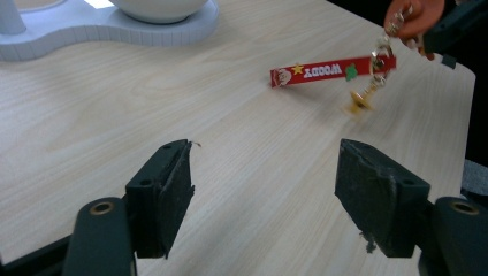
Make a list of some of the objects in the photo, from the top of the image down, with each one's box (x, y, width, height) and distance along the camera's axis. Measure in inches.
1. light blue plastic stand: [0, 0, 219, 61]; 8.3 in
2. red strap: [270, 55, 126, 32]; 9.1 in

